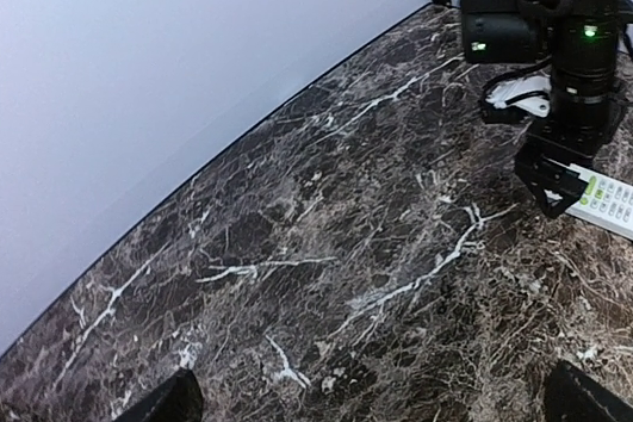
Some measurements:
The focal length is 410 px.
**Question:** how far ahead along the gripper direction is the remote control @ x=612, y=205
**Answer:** 25.0 centimeters

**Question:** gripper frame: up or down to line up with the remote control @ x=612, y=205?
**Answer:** Down

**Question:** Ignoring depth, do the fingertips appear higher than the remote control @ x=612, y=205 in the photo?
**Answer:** No

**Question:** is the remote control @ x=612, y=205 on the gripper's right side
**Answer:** Yes

